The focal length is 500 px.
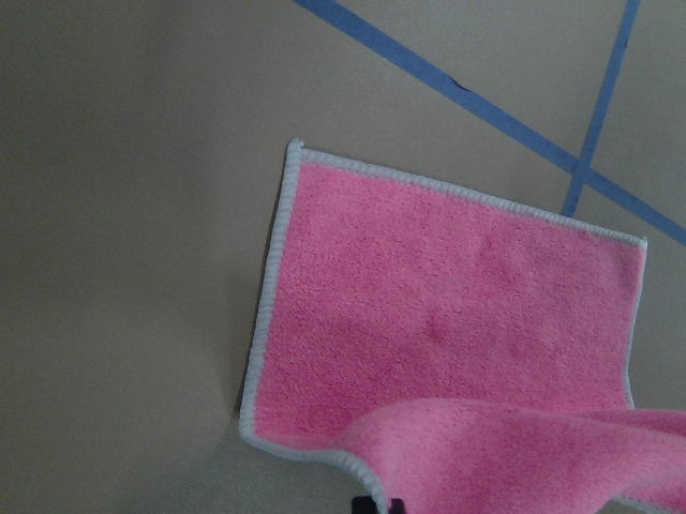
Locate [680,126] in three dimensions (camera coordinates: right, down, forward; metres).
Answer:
(0.222, -0.087, 0.326)

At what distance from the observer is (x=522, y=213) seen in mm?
273

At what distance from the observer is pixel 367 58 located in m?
0.23

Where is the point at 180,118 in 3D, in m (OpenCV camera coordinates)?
(-0.064, -0.056, 0.197)

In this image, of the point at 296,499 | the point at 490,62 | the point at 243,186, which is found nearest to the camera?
the point at 243,186

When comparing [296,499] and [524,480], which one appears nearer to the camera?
[524,480]

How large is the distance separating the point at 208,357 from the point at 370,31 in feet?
0.53

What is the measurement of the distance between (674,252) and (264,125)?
29.0 centimetres

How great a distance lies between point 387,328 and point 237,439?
0.280ft

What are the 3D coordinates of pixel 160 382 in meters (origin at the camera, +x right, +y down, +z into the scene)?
(-0.075, 0.051, 0.203)

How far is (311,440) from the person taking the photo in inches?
8.82

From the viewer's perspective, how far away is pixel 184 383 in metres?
0.21

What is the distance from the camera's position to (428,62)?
24.2cm

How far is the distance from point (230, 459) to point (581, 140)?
25.5cm

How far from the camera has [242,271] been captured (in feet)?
0.70

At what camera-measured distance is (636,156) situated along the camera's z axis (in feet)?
1.02

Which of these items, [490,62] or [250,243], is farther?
[490,62]

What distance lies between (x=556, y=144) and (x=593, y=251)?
0.07 m

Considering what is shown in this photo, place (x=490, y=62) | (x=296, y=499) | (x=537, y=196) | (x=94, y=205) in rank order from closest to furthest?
1. (x=94, y=205)
2. (x=296, y=499)
3. (x=490, y=62)
4. (x=537, y=196)

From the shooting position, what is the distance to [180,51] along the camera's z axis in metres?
0.20

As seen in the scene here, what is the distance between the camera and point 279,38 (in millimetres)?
211

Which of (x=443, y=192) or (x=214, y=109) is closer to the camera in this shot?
(x=214, y=109)

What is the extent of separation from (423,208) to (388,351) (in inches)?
2.86
